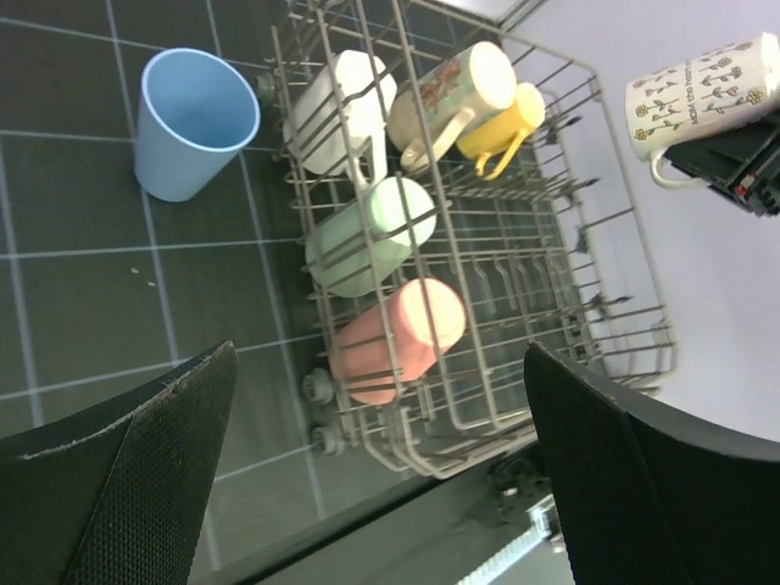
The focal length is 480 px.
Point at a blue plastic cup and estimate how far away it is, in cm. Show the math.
Position in the image: (199, 110)
Endpoints: (193, 195), (204, 52)
Apparent size = sqrt((204 - 193)**2 + (195 - 52)**2) = 143 px
Actual size ~ 12.4 cm
Distance from the camera = focal length * actual size / apparent size = 480 * 12.4 / 143 = 41.6 cm
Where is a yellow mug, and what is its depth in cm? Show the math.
Position in the image: (502, 134)
Endpoints: (475, 160), (542, 98)
Apparent size = sqrt((542 - 475)**2 + (160 - 98)**2) = 91 px
Actual size ~ 11.5 cm
Distance from the camera = focal length * actual size / apparent size = 480 * 11.5 / 91 = 60.7 cm
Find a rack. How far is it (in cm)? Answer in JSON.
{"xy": [516, 243], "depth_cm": 75.5}
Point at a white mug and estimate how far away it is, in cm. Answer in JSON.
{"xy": [711, 94], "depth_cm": 42.0}
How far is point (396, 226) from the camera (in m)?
0.381
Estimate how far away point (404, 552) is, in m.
0.505
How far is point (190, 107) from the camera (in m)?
0.419
